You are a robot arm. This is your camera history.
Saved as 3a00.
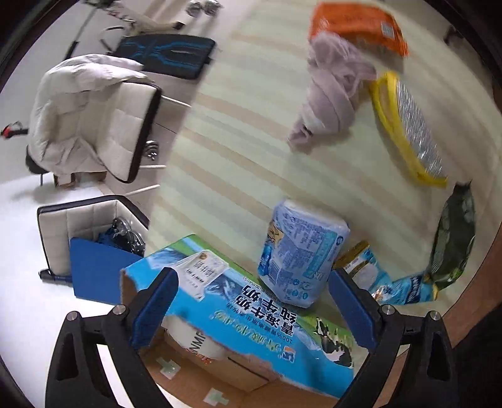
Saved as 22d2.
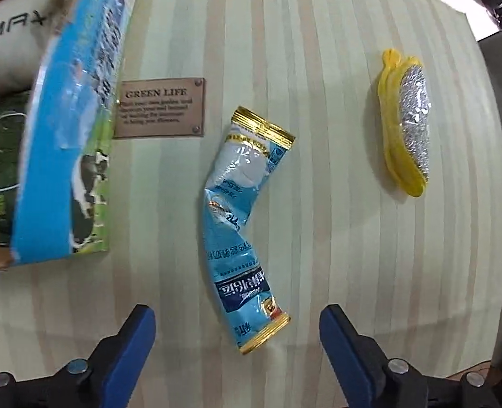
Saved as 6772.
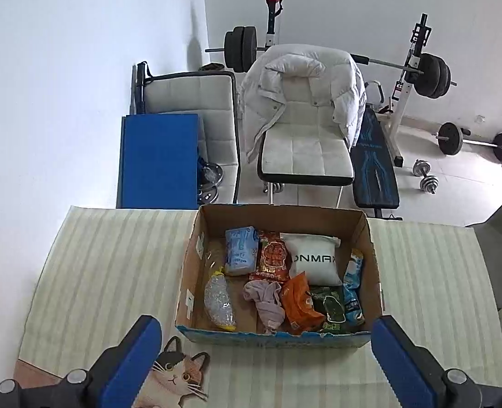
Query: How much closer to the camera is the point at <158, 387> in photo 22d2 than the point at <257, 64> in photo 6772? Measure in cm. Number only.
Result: 106
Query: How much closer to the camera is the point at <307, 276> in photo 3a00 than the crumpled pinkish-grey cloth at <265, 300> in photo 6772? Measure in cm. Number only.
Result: 34
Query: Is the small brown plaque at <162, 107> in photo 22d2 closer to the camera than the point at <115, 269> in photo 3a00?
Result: Yep
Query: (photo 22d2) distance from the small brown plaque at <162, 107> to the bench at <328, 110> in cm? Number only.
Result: 13
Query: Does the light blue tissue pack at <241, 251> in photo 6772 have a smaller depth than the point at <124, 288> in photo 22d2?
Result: Nope
